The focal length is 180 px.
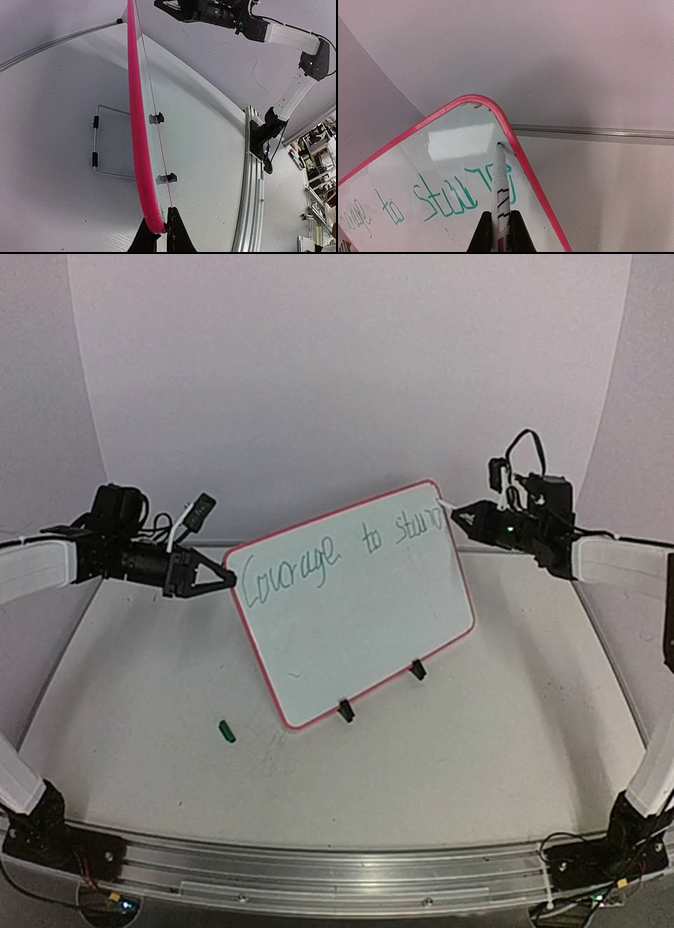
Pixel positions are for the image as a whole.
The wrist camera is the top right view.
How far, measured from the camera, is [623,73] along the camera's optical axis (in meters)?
0.252

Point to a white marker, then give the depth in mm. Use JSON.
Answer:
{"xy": [500, 184], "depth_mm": 96}

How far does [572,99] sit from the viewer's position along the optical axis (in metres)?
0.358

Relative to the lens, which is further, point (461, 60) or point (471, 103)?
point (461, 60)

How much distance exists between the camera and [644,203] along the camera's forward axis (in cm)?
21.5

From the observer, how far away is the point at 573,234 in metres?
0.247

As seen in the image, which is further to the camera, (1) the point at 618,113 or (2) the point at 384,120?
(2) the point at 384,120

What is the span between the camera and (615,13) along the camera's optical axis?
7.31 inches

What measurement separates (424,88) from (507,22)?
1.477 feet

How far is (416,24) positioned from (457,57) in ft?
0.480

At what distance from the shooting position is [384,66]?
2.087 ft

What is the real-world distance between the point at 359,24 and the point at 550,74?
70.1 cm

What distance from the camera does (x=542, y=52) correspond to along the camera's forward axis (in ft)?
1.002

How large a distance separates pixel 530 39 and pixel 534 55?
37mm

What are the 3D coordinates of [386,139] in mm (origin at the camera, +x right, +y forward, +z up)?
(-525, 707, -61)

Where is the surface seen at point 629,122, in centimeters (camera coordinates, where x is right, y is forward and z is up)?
(27.0, 31.8, 0.8)

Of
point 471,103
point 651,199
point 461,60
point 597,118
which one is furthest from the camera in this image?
point 461,60

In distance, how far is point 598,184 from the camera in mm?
283
